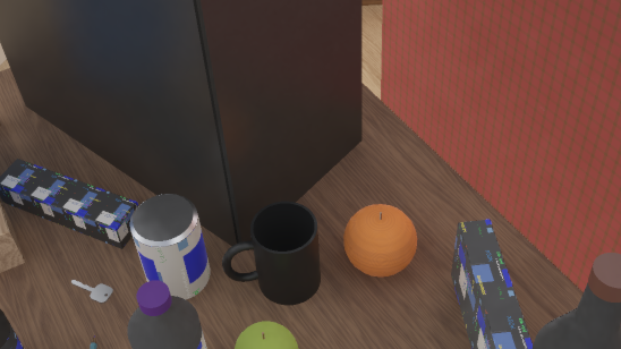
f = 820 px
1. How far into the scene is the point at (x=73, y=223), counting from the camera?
That's 100.0 cm.
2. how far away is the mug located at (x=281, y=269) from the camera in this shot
Maybe 87.4 cm.
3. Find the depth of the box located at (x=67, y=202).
Close to 99.2 cm.
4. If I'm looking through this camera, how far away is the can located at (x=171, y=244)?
I'd say 85.5 cm.
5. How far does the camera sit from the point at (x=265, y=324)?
Its depth is about 84.2 cm.
